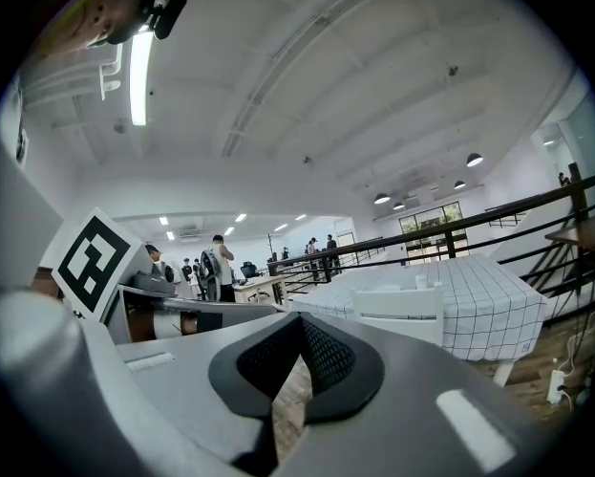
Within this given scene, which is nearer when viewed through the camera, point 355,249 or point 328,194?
point 355,249

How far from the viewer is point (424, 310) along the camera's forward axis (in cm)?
37.7

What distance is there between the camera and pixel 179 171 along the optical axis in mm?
2143

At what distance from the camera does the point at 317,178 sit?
4026 mm

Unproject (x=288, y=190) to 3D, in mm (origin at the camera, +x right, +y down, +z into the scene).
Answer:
(-212, -1163, 3410)

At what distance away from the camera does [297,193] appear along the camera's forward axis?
3548 millimetres

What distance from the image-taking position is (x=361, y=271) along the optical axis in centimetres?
130.2

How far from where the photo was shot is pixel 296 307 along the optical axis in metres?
0.911

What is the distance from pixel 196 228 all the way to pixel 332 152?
529.3 centimetres

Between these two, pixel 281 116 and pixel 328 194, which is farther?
pixel 328 194

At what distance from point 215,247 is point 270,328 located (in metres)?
2.375

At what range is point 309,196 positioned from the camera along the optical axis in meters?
3.774

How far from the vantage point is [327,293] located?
0.915m

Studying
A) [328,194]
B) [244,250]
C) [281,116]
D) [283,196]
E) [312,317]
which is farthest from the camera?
[244,250]

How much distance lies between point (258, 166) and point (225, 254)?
2.106 metres

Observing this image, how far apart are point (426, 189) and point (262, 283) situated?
254.24 inches

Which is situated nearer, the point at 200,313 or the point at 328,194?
the point at 200,313

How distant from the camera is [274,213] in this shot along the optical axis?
3.165 m

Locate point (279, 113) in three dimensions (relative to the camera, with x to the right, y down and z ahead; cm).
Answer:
(-33.8, -224.5, 211.1)

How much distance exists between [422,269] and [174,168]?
3.767m

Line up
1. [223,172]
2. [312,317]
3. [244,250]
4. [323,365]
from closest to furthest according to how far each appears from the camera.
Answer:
[323,365]
[312,317]
[223,172]
[244,250]

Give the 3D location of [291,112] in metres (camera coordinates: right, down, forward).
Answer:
(-0.118, -2.303, 2.147)

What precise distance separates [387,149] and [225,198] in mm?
4349
